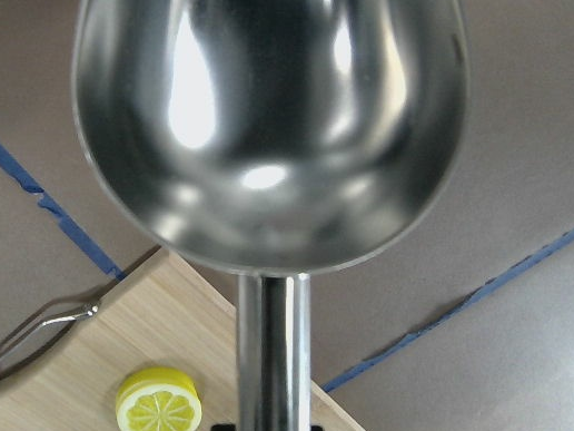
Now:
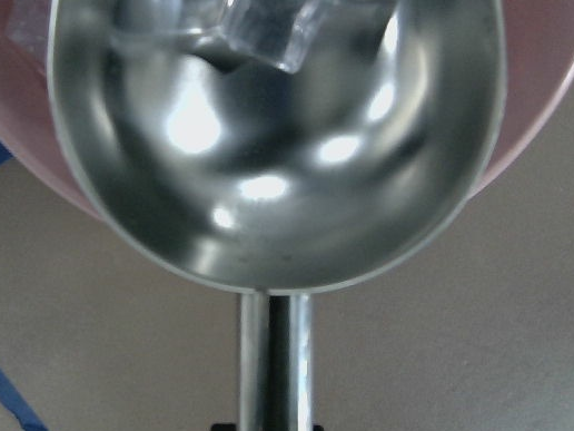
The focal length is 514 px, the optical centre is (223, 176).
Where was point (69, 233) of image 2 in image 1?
[39, 24]
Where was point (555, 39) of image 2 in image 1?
out of view
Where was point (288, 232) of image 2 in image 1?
moved
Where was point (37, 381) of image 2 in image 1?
[30, 151]
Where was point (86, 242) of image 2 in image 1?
[54, 31]
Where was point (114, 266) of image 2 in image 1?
hidden
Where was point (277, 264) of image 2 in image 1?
moved
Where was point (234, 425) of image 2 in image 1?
on the gripper
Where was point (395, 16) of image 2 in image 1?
out of view
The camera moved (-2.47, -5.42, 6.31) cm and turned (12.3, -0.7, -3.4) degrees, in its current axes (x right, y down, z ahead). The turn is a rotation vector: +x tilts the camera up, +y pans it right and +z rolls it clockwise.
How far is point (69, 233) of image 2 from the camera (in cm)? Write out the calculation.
Match in image 1: (39, 24)
Lens distortion: small
Without the rotation = (39, 24) rotated by (-12.3, 0.7, 3.4) degrees = (59, 129)
Parallax in y = 129 − 233 = -104 px
Pixels from centre = 129 − 176 = -47 px
Depth = (focal length × move down − pixels from centre × move ahead) / parallax = (514 × (-5.42) − (-47) × 6.31) / (-104) = (-2785.88 − (-296.57)) / (-104) = -2489.31 / (-104) = 23.9 cm
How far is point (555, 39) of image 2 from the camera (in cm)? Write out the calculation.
Match in image 1: out of view, so can't triangulate
Depth ≈ 15.9 cm
